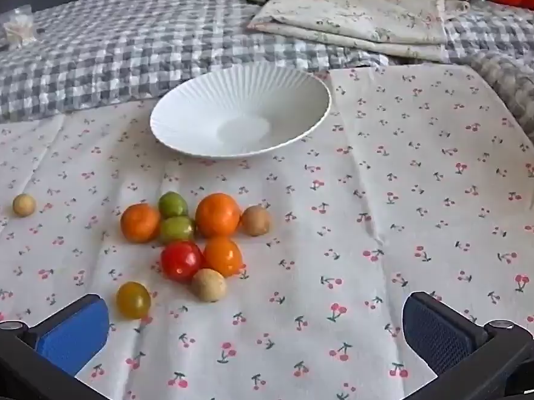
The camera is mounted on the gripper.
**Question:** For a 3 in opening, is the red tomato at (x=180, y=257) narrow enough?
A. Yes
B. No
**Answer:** A. Yes

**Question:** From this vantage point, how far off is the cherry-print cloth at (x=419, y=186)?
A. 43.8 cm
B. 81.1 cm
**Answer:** A. 43.8 cm

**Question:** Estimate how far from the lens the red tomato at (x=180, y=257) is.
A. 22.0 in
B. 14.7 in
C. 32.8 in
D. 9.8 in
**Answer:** B. 14.7 in

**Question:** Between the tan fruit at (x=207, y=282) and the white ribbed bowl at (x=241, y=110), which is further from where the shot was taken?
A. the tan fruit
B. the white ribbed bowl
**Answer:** B. the white ribbed bowl

